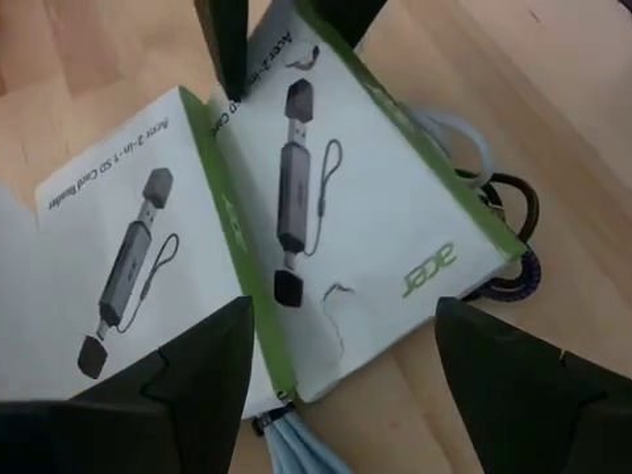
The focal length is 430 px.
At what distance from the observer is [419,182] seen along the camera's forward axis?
12.9cm

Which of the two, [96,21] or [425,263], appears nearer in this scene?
[425,263]

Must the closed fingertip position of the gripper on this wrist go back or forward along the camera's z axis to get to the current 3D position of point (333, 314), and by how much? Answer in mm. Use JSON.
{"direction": "forward", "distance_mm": 28}

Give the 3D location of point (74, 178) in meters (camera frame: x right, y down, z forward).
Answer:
(-0.101, -0.024, 0.175)

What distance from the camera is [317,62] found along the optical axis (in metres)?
0.146

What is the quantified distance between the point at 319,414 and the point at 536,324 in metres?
0.091

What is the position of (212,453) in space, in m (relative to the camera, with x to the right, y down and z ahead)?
(-0.018, 0.038, 0.075)

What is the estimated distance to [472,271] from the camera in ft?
0.390

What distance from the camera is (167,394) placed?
0.195 ft

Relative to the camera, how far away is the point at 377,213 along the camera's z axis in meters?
0.134

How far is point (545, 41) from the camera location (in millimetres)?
224

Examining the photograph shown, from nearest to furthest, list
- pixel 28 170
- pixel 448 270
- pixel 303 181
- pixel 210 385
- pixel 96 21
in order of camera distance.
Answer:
pixel 210 385
pixel 448 270
pixel 303 181
pixel 28 170
pixel 96 21

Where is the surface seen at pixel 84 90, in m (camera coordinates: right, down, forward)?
(-0.122, -0.078, 0.222)

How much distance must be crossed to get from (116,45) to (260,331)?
0.193 metres

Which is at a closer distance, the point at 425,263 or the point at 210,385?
the point at 210,385

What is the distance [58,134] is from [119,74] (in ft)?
0.150

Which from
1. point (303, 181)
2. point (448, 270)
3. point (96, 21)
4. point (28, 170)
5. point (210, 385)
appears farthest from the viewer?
point (96, 21)

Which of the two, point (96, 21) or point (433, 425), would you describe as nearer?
point (433, 425)

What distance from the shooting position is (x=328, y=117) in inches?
5.69

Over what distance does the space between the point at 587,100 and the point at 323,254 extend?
162 mm

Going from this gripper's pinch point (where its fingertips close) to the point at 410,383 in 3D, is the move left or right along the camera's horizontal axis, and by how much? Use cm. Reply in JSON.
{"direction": "right", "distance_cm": 2.7}

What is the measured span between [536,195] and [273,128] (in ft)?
0.392

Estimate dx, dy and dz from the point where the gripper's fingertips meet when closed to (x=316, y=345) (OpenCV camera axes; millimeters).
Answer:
(-8, 15, 30)

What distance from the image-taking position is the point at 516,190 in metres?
0.189

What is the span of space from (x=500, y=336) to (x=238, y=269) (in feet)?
0.281

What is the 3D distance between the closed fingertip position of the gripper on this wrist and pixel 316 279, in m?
0.034

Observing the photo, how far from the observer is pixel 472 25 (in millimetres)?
230
